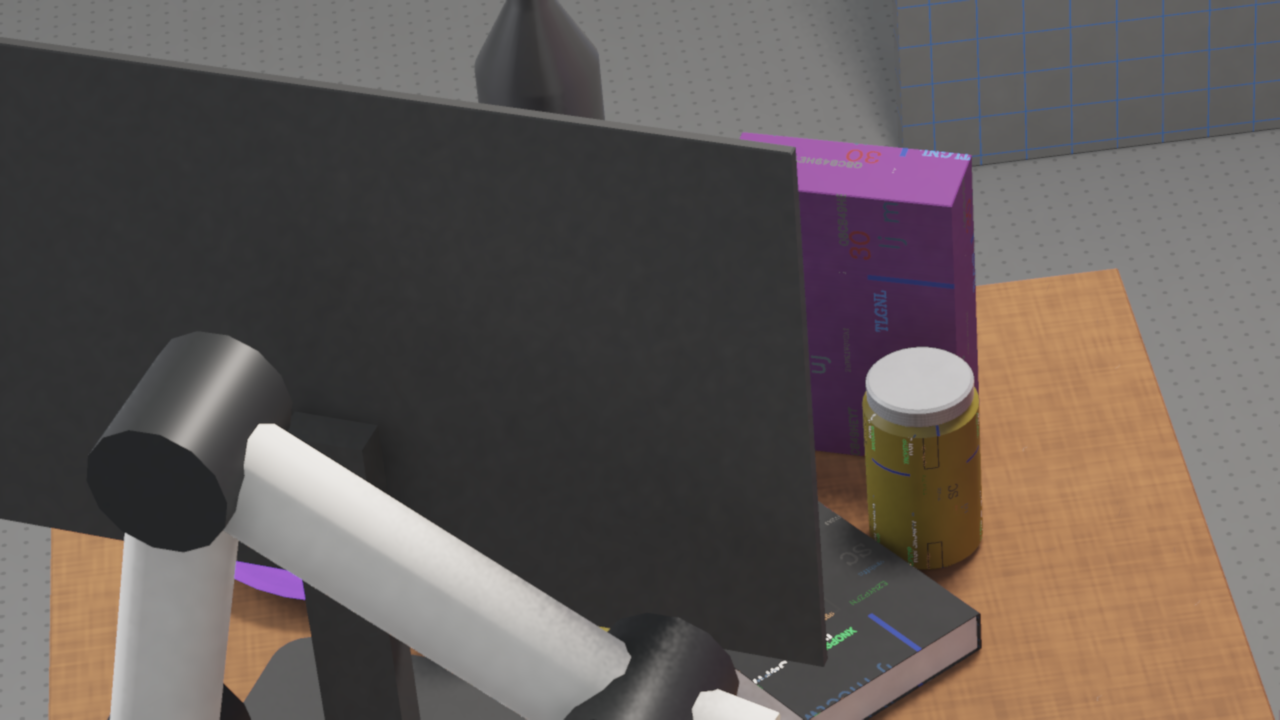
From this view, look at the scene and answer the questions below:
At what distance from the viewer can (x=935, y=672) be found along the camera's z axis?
2.648 meters

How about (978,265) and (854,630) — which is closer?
(854,630)

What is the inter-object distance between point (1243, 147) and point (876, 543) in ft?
5.344

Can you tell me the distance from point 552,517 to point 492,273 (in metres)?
0.180

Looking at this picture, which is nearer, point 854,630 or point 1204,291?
point 854,630

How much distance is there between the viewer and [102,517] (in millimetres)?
2582

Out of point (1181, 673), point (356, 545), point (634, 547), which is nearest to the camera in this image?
point (356, 545)

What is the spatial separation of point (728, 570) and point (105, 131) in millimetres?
451

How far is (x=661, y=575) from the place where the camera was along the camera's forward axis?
96.18 inches

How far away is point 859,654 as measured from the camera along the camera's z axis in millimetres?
2623

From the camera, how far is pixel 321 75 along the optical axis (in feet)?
14.682

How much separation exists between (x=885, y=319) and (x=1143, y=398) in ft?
0.742

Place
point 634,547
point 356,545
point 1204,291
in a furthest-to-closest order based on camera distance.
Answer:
point 1204,291, point 634,547, point 356,545

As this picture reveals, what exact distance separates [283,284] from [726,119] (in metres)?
1.975

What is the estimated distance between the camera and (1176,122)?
4.230 metres

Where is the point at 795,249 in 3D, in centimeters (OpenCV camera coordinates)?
(8.6, -6.1, 225.6)

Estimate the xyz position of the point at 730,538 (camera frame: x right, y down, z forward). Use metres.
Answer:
(0.054, 0.106, 2.405)

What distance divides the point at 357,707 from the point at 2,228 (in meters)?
0.380

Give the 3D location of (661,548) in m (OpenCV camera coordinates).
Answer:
(0.013, 0.113, 2.430)

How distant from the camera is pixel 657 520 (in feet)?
7.929

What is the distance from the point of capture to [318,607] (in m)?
2.524

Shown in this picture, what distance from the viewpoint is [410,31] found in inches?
178.48

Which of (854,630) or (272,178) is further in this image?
(854,630)
